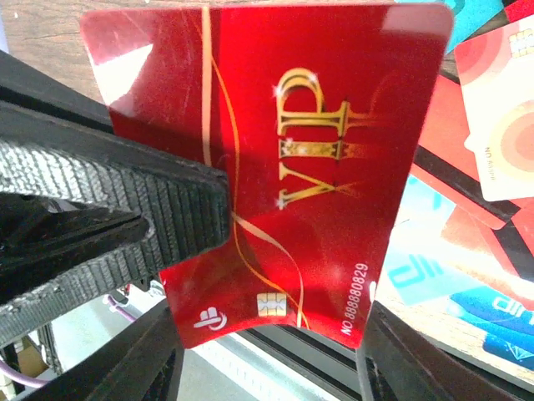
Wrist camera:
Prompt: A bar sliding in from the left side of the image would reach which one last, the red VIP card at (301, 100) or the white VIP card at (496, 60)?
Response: the white VIP card

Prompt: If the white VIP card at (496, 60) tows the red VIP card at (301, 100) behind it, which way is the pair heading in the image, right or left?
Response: right

